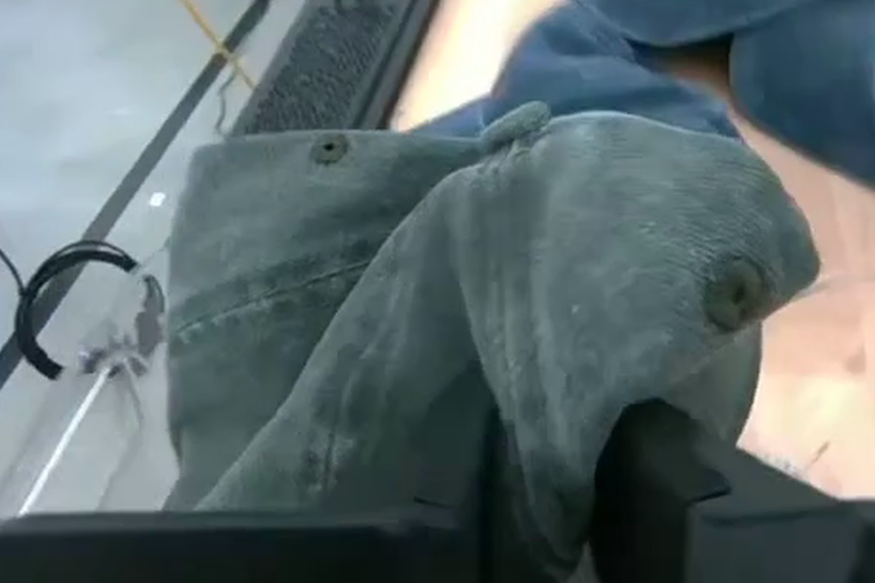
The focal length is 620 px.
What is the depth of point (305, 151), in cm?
12.8
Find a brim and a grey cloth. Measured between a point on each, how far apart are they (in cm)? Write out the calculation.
Brim: at (805, 58), depth ≈ 33.7 cm
Grey cloth: at (559, 260), depth ≈ 8.9 cm
Offset in the image plane ≈ 20.8 cm
Depth offset = 33.7 − 8.9 = 24.8 cm
Total distance = √(offset in the image plane² + depth offset²) = √(20.8² + 24.8²) = 32.4 cm
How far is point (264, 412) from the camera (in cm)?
12.3
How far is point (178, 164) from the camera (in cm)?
175.5
